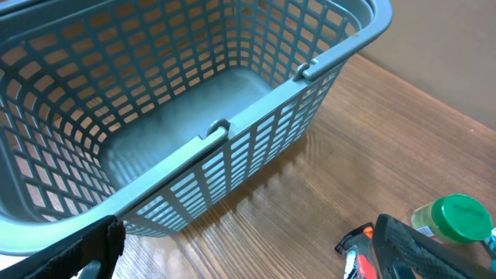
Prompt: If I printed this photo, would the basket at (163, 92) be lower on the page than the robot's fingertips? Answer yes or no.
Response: no

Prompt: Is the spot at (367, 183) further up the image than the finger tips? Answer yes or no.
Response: yes

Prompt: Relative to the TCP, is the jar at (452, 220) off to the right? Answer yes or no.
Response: yes

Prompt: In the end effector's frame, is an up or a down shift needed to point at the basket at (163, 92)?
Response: down

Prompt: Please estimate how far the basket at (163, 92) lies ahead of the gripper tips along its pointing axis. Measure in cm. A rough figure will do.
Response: 41

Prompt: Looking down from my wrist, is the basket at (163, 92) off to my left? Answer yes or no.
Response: yes

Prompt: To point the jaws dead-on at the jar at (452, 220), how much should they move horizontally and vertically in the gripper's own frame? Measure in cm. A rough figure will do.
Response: 29 to the right and 18 down

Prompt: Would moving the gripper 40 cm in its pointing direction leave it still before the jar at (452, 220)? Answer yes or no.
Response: no

